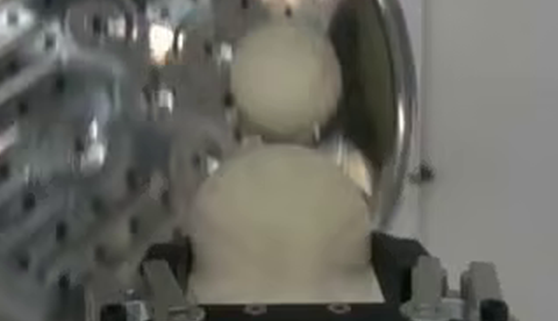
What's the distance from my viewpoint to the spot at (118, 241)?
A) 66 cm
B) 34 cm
B
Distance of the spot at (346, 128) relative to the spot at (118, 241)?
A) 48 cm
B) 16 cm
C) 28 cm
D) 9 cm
B
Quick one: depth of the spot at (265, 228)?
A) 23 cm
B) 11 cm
A
